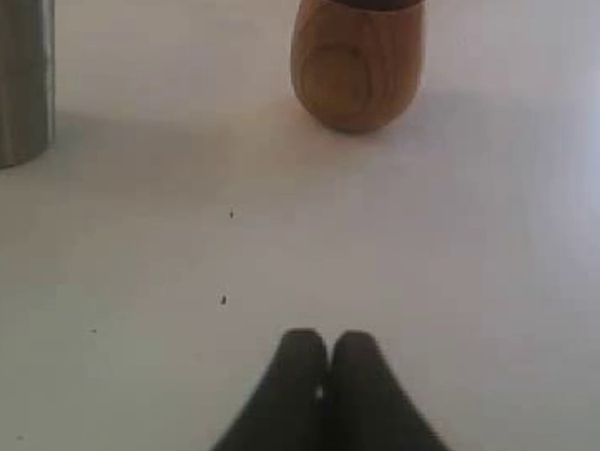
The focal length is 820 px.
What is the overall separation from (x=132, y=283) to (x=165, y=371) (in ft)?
0.17

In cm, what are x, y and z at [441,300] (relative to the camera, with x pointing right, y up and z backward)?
(6.3, -3.3, -36.2)

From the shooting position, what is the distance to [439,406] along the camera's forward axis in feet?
1.03

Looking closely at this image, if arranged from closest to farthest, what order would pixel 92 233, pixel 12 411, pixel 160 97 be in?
pixel 12 411
pixel 92 233
pixel 160 97

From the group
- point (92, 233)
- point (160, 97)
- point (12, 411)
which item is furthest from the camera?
point (160, 97)

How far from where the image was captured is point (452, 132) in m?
0.48

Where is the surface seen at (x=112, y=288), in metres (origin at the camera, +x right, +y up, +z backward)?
(-0.079, -0.026, -0.349)

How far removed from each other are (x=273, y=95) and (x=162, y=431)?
253mm

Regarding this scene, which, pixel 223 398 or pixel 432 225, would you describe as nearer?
pixel 223 398

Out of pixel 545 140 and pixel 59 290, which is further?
pixel 545 140

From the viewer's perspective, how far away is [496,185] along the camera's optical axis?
43.9 centimetres

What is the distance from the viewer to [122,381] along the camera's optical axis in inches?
12.22

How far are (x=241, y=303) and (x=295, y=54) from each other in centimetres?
16.3

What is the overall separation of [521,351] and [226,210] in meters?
0.15

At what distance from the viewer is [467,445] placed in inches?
11.88

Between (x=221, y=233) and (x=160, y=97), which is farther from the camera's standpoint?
(x=160, y=97)

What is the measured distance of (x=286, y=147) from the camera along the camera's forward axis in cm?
45.0

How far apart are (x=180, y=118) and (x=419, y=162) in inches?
5.38

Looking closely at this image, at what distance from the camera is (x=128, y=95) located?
47.6 centimetres

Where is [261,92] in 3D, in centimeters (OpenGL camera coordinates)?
(-2.3, 8.1, -49.6)

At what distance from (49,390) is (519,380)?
0.593 feet

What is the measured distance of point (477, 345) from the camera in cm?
34.3

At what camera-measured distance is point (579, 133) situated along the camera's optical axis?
19.47 inches
